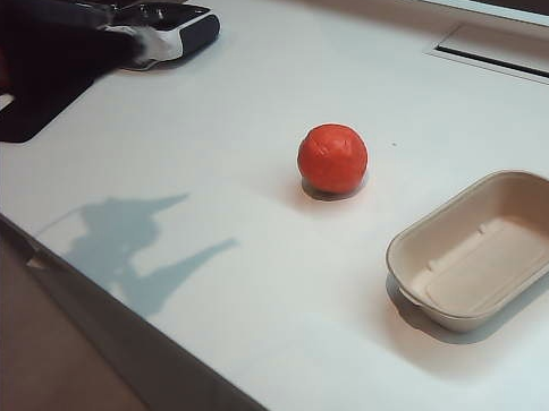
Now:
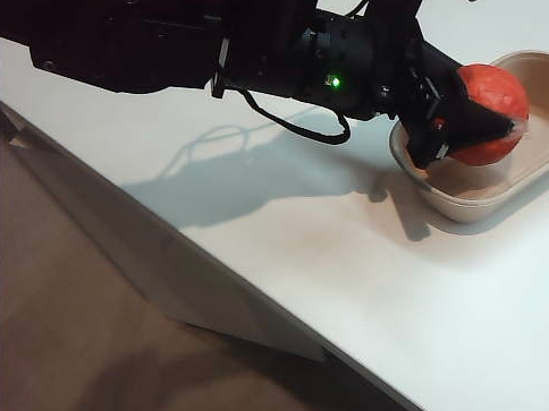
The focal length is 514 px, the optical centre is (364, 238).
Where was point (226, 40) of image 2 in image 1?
moved
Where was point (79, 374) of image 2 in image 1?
out of view
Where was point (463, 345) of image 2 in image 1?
out of view
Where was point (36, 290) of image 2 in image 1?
[39, 402]
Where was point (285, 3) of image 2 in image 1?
moved
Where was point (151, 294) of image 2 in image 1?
[154, 405]
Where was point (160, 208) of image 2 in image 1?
[171, 327]
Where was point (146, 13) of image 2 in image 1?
moved
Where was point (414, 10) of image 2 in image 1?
moved
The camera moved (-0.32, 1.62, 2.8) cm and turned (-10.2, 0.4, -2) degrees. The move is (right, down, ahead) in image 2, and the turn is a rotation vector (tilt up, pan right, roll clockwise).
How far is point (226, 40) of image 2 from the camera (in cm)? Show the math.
Same point in image 1: it moved, so can't triangulate
Depth ≈ 28.4 cm
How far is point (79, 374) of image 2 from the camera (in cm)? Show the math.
Same point in image 1: out of view, so can't triangulate
Depth ≈ 116.3 cm
